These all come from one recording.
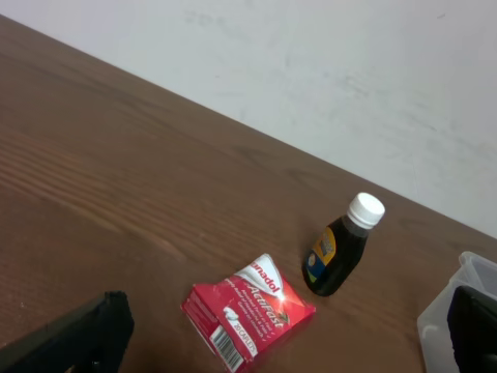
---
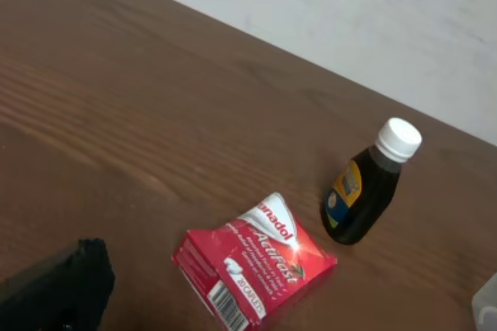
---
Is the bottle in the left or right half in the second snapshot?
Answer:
right
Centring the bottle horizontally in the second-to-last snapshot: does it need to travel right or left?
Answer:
left
